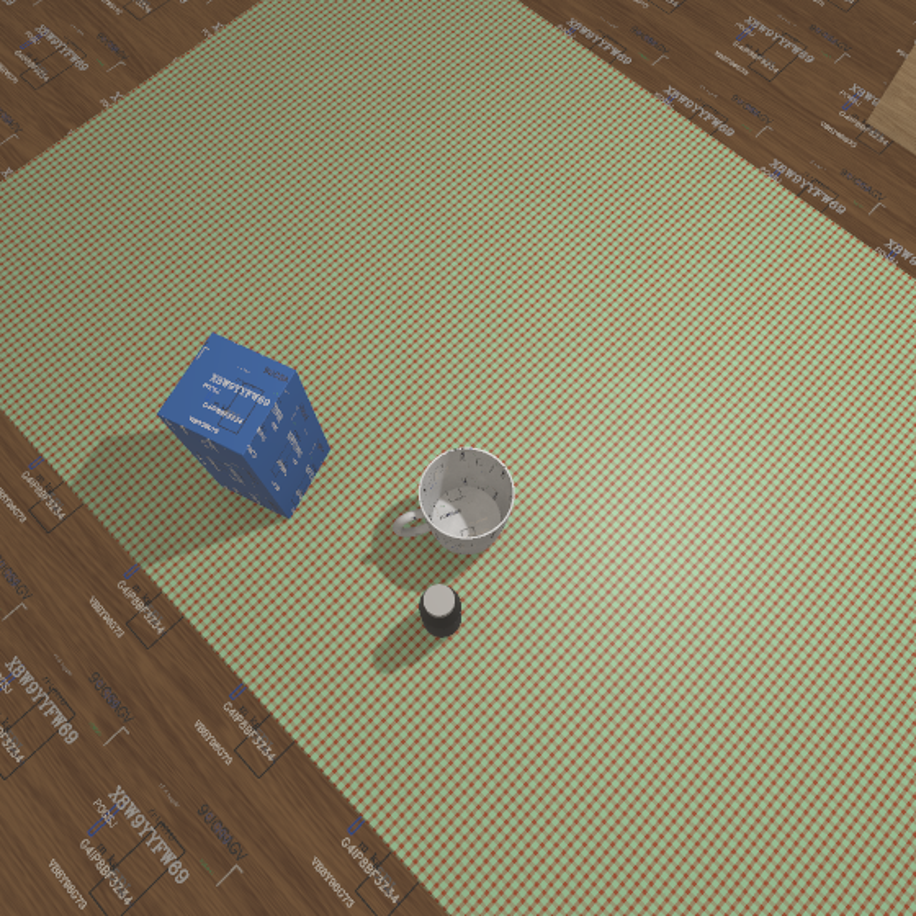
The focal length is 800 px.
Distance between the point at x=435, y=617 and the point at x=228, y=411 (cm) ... 27.4
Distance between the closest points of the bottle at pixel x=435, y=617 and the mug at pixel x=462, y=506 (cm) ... 4.4
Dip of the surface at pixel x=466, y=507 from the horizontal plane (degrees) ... 0
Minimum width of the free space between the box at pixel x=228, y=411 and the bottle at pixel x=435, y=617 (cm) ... 18.3
